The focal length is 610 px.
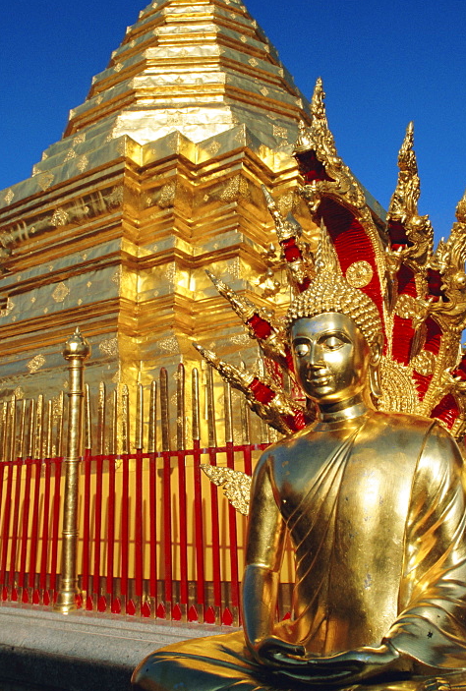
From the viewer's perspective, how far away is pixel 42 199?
8706 mm

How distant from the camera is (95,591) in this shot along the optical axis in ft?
15.2

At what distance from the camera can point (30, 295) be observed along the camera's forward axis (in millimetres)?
8473

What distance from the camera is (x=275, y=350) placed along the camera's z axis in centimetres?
343

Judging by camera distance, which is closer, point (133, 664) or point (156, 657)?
point (156, 657)

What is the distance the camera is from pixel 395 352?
3.45 metres

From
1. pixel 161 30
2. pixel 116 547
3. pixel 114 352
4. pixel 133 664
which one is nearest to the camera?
pixel 133 664

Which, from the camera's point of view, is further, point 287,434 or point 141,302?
point 141,302

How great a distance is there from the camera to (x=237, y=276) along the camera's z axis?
279 inches

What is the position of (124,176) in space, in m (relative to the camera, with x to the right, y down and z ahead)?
(-1.39, -2.17, 7.84)

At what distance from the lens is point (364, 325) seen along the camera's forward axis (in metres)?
2.72

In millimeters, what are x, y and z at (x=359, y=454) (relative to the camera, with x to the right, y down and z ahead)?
(515, 442, 2492)

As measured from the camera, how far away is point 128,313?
723 centimetres

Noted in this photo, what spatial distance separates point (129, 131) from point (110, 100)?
50.7 inches

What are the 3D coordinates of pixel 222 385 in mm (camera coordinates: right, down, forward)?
(-81, 323, 5011)

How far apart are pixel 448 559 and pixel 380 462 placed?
0.42m

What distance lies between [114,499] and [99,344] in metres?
2.76

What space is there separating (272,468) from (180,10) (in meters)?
10.7

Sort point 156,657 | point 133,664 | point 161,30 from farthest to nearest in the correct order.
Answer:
point 161,30
point 133,664
point 156,657

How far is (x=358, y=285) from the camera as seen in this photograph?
11.5 ft

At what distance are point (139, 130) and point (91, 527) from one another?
19.9 ft

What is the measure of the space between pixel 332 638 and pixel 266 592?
0.31 metres

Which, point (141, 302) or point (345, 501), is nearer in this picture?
point (345, 501)
